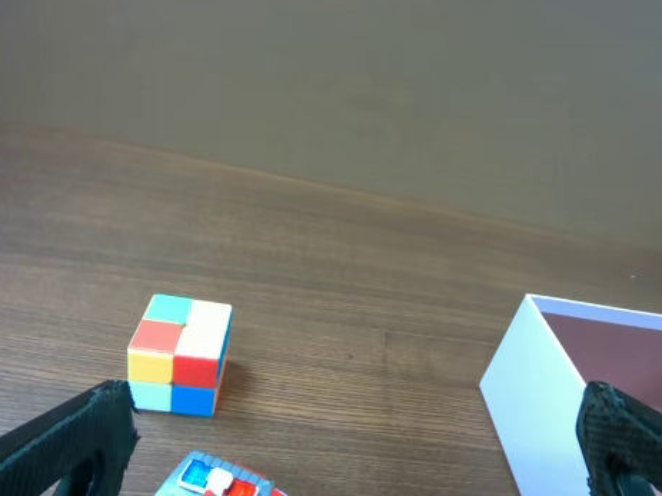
Estimate the cube at (180, 339)'s real width, not how big it looks in the image. I need it in cm. -> 5.2 cm
How far is the cube at (180, 339) from where the picture was taken? I need it in cm. -> 26.2 cm
